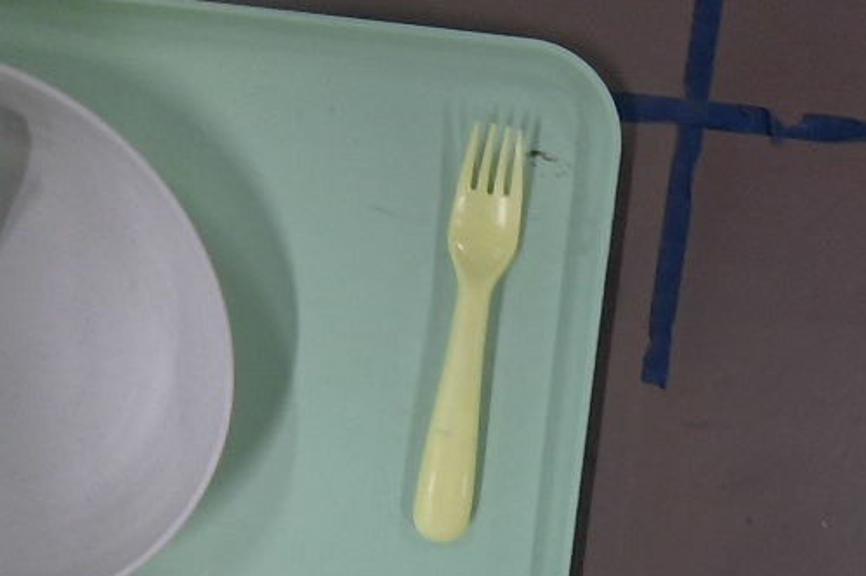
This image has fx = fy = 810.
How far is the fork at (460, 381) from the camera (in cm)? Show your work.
Real size ≈ 16.2 cm
Opposite edges: (436, 542), (501, 124)
Apparent size = √((501 - 436)² + (542 - 124)²) = 423 px
Depth = focal length · real size / apparent size = 810 · 16.2 / 423 = 31.0 cm
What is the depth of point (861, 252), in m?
0.314
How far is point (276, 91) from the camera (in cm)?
28.7
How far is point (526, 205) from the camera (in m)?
0.301
